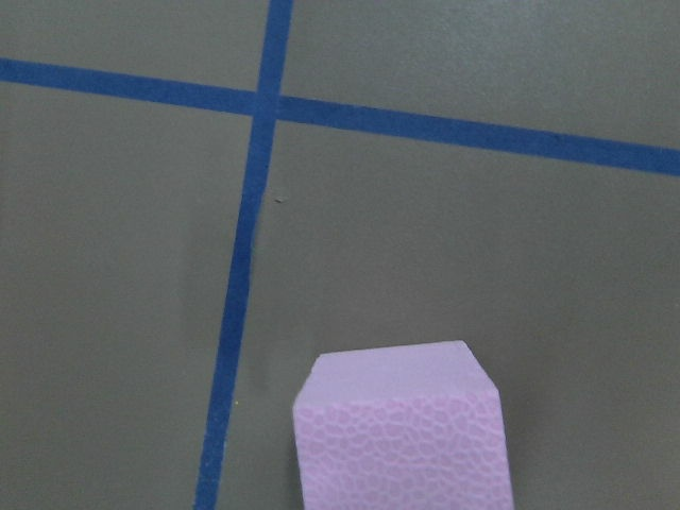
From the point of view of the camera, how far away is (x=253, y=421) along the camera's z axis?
0.688 feet

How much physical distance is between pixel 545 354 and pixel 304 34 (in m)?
0.16

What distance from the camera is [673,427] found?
7.57 inches

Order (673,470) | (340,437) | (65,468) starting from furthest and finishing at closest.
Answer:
1. (65,468)
2. (673,470)
3. (340,437)

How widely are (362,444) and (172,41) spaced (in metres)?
0.18

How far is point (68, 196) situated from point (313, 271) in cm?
11.3

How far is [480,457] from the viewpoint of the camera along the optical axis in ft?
0.45

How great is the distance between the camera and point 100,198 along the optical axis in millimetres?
213

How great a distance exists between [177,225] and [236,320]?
0.156 ft

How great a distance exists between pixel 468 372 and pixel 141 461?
151 mm

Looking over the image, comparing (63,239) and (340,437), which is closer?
(340,437)

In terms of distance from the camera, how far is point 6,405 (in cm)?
22.1

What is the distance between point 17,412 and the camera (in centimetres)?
22.1

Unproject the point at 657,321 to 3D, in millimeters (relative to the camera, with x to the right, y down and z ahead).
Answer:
(124, 27, 191)

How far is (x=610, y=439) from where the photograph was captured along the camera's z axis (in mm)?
195

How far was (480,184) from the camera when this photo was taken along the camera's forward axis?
196 millimetres

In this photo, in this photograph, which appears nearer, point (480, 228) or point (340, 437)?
point (340, 437)

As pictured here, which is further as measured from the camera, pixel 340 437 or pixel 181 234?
pixel 181 234

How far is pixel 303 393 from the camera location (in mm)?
154

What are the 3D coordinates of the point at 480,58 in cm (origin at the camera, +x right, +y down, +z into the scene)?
(5.6, -7.7, 19.4)

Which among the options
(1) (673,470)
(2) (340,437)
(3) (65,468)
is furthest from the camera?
(3) (65,468)

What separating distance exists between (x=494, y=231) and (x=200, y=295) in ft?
0.41

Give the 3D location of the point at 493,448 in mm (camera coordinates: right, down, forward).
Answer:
(43, 55, 137)
